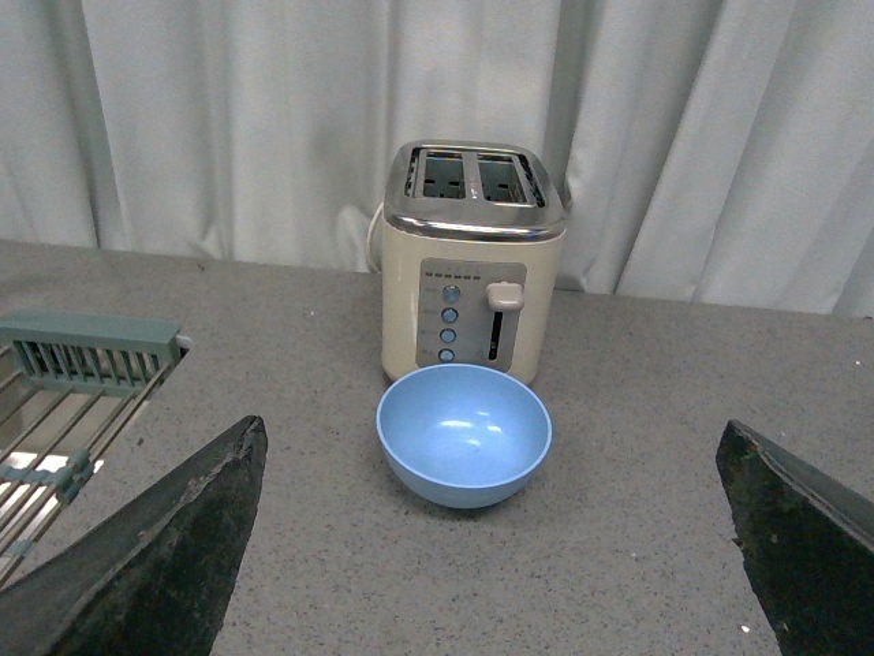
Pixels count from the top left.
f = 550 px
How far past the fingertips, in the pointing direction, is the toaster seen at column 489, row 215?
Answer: around 33.8 centimeters
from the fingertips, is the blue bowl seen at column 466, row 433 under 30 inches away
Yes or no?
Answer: yes
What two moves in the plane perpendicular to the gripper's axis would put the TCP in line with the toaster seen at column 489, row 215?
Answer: 3.2 centimeters to the right, 6.5 centimeters down
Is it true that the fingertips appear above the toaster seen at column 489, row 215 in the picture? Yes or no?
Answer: no
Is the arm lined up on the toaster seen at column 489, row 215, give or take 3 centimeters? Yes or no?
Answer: no
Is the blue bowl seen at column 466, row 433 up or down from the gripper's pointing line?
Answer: down
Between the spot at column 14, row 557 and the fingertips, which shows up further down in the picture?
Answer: the spot at column 14, row 557
